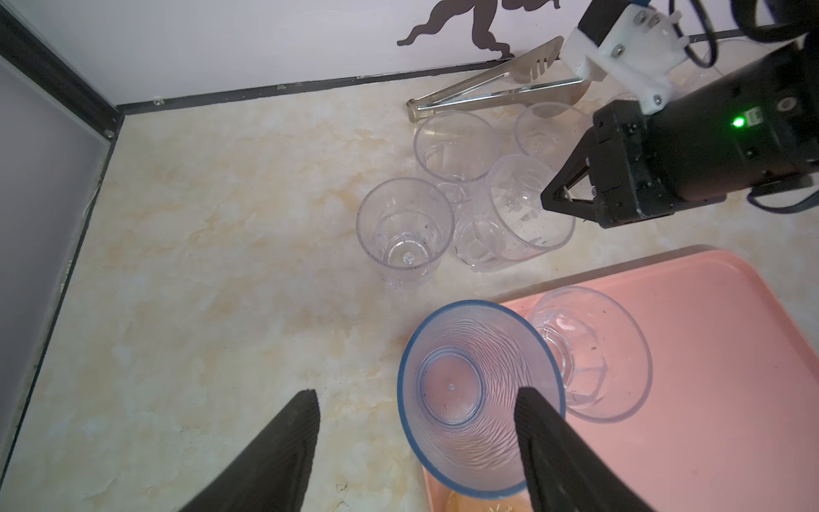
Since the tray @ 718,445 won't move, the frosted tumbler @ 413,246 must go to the right in the image to meet it.
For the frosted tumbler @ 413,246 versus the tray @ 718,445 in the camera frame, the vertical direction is up.
